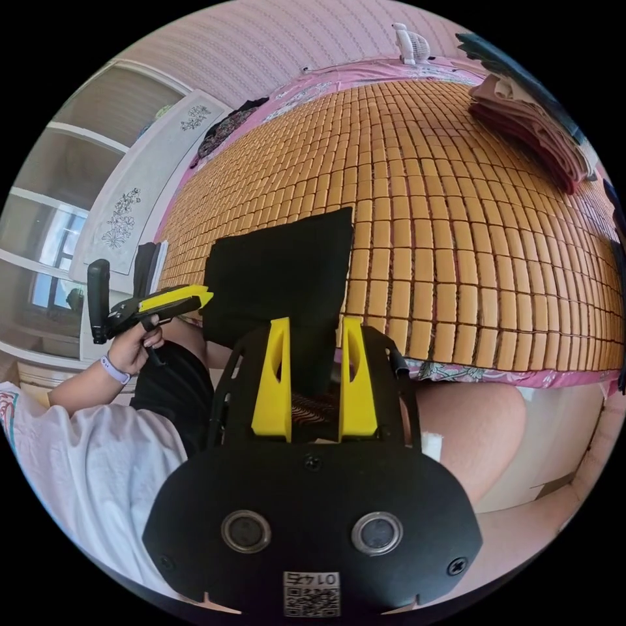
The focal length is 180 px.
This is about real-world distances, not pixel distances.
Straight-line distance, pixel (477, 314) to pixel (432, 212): 15.2 cm.
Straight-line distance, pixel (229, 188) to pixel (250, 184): 13.7 cm.
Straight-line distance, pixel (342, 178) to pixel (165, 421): 52.9 cm.
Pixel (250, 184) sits 43.6 cm from the camera.
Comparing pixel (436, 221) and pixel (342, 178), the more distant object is pixel (342, 178).
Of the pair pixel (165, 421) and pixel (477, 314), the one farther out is pixel (165, 421).
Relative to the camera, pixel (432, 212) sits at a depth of 20.2 cm.
